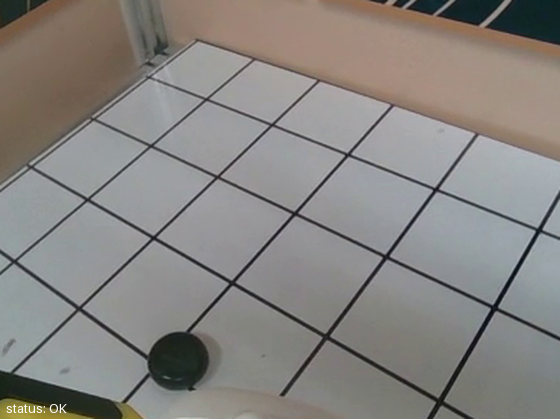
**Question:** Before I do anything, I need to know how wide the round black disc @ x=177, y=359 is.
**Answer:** Roughly 0.048 meters.

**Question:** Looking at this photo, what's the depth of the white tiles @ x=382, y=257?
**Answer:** Somewhere near 0.515 meters.

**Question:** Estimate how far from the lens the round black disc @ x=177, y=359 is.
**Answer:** Roughly 0.452 meters.

